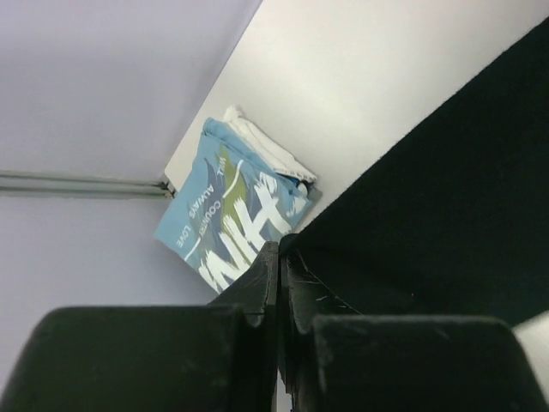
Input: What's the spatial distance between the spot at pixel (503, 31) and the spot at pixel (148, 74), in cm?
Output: 53.1
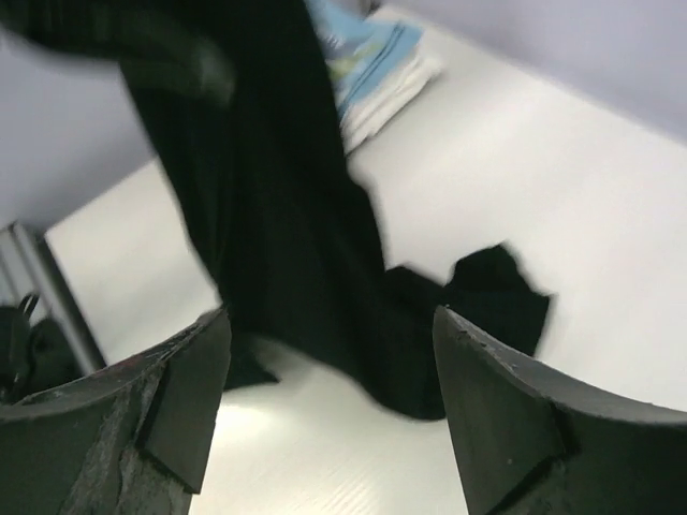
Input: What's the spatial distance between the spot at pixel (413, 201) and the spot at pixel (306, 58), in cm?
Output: 37.7
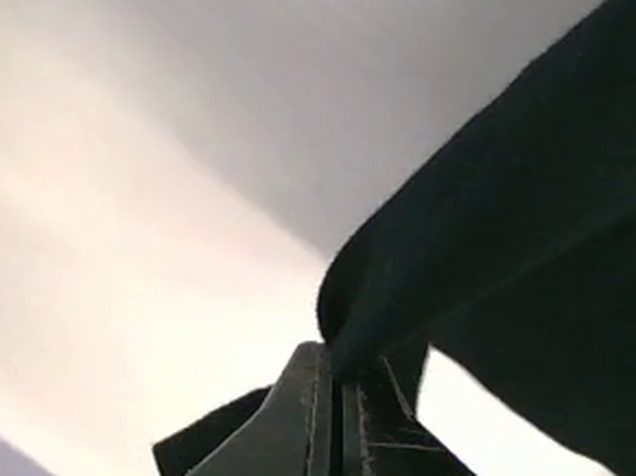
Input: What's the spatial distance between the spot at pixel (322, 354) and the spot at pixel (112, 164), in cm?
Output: 12.6
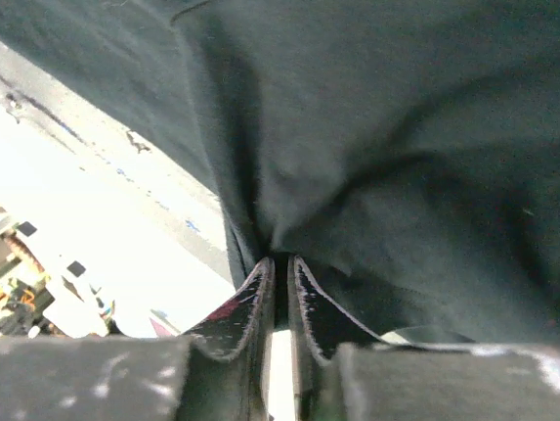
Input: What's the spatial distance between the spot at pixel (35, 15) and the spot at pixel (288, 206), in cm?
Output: 19.2
